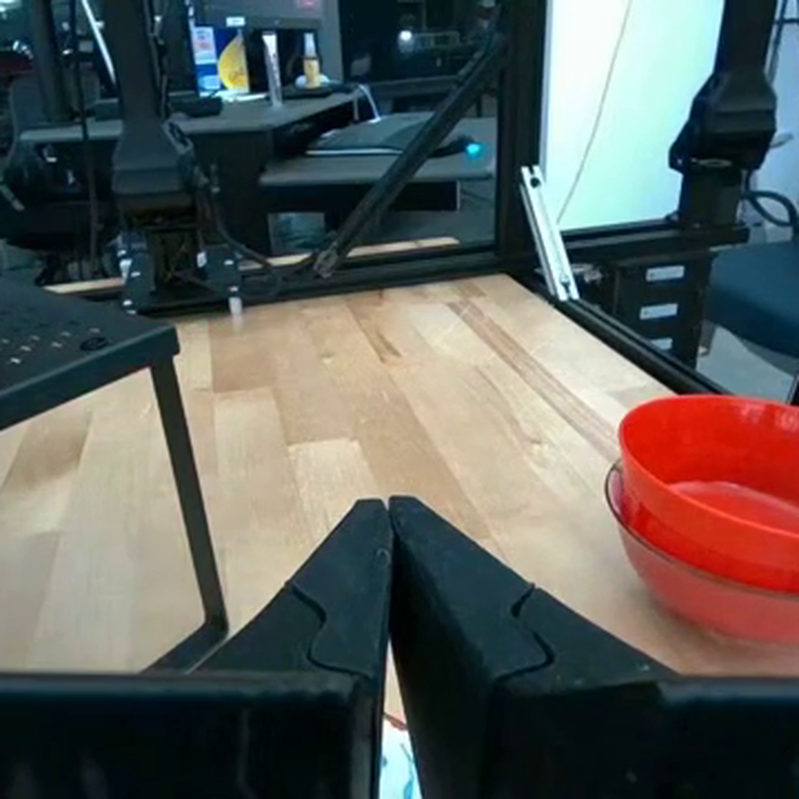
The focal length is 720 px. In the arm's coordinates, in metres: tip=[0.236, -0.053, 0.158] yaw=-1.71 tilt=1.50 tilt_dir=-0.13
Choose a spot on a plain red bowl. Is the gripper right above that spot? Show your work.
Plain red bowl: pixel (789, 498)
Going straight down, the gripper lands: below the image
Offset right in the image ≈ 0.198 m
Offset up in the image ≈ 0.195 m
Image right, in the arm's axes = (cos(yaw), sin(yaw)) = (cos(-1.71), sin(-1.71)) = (-0.139, -0.990)
Image up, in the arm's axes = (-sin(yaw), cos(yaw)) = (0.990, -0.139)
Move = offset right * image right + offset up * image up = 0.198 * (-0.139, -0.990) + 0.195 * (0.990, -0.139) = (0.166, -0.223) m
Target = tip + move = (0.236, -0.053) + (0.166, -0.223) = (0.402, -0.276) m
Distance to move = sqrt(0.166^2 + (-0.223)^2) = 0.278 m
Lined up (within 0.02 m)? 0.278 >= 0.02, so no
